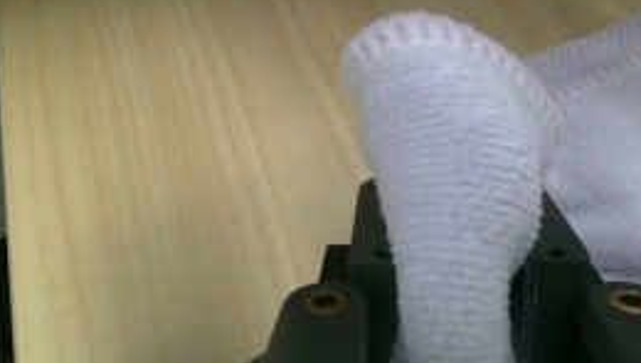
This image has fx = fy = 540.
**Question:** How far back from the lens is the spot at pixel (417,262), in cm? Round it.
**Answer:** 8

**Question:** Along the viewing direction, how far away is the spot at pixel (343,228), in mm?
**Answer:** 127

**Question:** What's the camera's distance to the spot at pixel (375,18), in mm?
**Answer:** 159

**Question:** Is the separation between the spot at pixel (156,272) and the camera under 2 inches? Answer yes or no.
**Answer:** No.

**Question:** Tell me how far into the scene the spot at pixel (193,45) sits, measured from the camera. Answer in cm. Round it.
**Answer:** 16

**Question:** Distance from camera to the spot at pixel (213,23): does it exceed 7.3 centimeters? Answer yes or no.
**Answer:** Yes.

